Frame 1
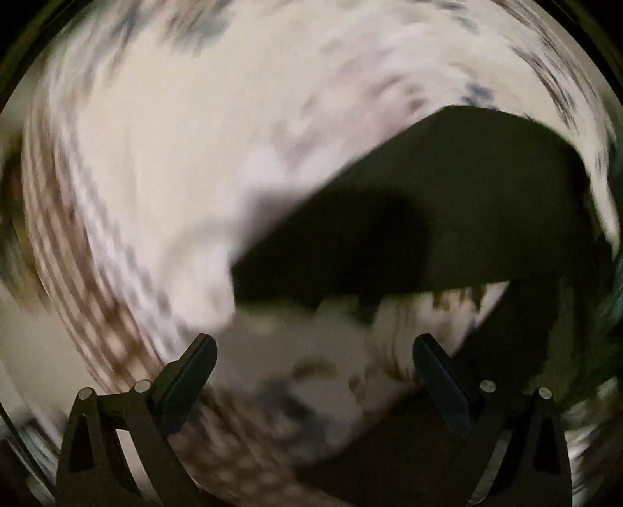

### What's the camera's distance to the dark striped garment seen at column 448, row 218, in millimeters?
136 mm

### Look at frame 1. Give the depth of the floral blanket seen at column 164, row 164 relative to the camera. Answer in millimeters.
124 mm

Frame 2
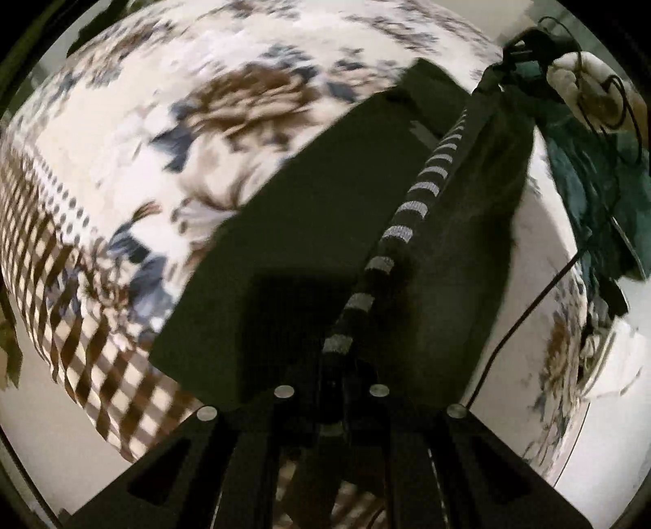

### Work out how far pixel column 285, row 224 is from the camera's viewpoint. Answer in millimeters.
210 mm

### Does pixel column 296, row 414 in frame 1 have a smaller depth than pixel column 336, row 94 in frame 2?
Yes

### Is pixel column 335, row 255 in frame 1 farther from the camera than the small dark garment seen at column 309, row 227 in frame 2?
No

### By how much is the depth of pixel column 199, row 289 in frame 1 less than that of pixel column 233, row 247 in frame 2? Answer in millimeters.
60 mm

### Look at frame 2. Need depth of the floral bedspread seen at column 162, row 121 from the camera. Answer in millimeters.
173 mm

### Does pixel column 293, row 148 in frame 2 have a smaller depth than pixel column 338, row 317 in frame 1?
No

